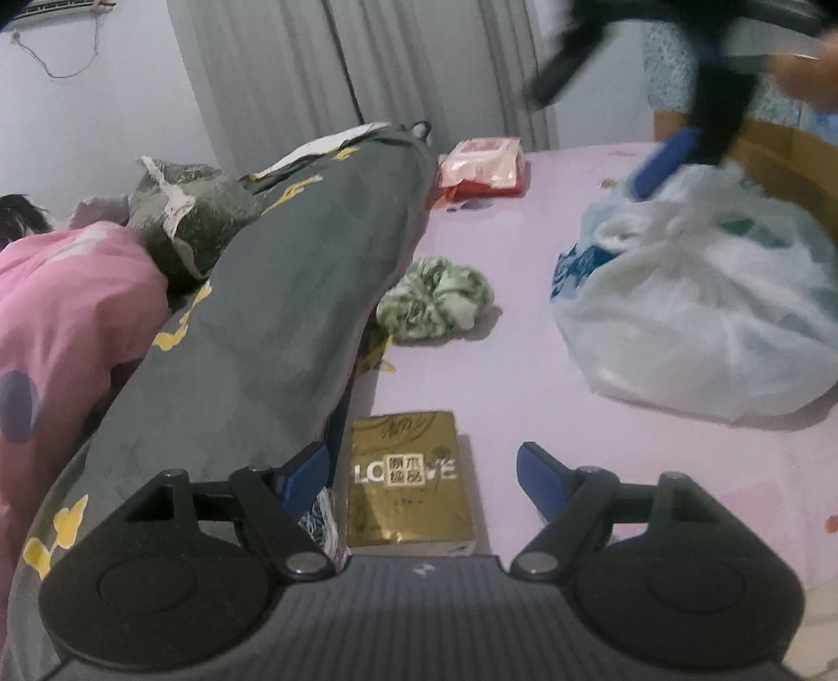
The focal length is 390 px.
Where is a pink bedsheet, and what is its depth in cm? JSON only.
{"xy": [510, 386], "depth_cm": 24.0}
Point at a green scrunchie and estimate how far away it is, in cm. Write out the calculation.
Position in the image: (440, 296)
Edges: (402, 340), (468, 266)
Size in pixels = √((468 − 402)² + (340 − 266)²) = 99 px
Actual size ≈ 7.3 cm
Depth = focal length × actual size ÷ size in pixels = 390 × 7.3 ÷ 99 = 28.8 cm
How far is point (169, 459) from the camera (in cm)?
16.4
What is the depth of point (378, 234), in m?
0.350
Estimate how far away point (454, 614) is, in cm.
4.9
